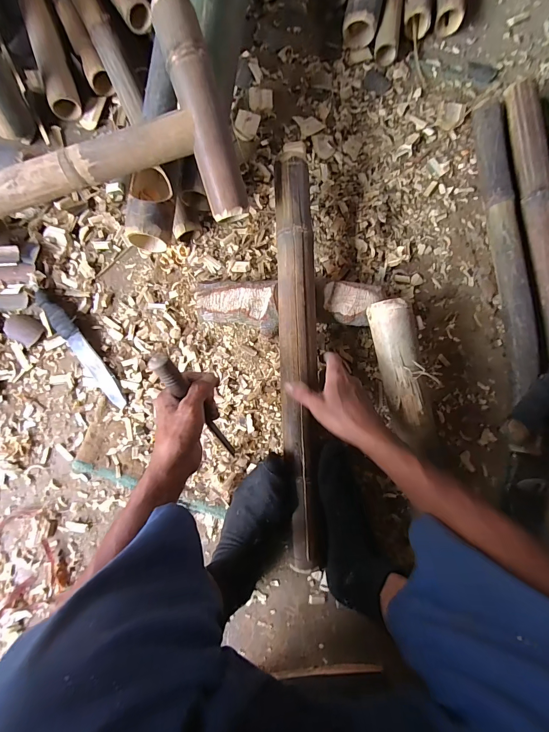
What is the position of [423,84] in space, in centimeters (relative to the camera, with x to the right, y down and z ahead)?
(30.2, -57.1, 66.7)

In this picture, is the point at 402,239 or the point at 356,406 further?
the point at 402,239

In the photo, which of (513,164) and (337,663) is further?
(513,164)

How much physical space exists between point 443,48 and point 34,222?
895mm

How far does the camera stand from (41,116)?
0.629m

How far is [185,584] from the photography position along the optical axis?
26.0 cm

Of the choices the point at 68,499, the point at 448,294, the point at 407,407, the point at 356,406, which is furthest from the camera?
the point at 448,294

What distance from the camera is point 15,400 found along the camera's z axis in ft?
1.868

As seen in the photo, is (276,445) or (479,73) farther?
(479,73)

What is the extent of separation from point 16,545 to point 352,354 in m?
0.644

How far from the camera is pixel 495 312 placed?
1.981ft

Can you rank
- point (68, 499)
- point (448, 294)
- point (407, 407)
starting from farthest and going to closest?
point (448, 294), point (68, 499), point (407, 407)

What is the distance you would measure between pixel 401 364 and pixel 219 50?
21.28 inches

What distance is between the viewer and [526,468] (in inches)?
22.54

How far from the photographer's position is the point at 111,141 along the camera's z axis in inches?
16.91

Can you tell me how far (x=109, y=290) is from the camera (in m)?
0.607

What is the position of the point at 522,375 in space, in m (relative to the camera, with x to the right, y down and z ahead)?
(0.414, 0.016, 0.548)

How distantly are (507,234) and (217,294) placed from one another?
521mm

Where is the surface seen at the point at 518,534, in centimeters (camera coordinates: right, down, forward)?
(23.3, 16.1, 31.4)

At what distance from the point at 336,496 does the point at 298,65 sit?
0.829 meters

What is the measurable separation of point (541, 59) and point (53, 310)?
42.83 inches

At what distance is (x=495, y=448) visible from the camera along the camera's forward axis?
57.6 cm

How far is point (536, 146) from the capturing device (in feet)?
1.945
